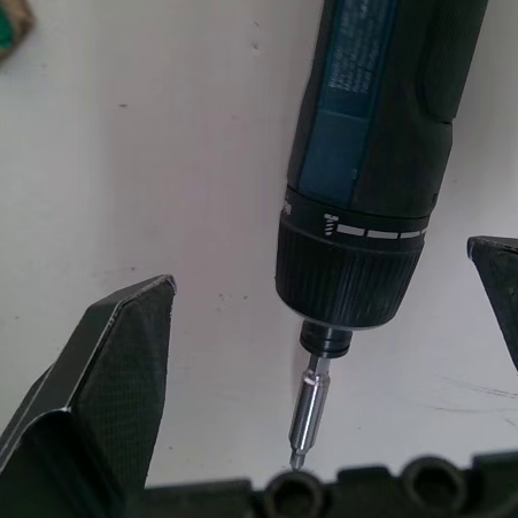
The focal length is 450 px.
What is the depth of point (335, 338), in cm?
12.7
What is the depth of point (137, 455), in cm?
7.4
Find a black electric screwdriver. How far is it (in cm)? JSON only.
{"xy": [400, 26], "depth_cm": 9.5}
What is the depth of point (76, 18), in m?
0.150
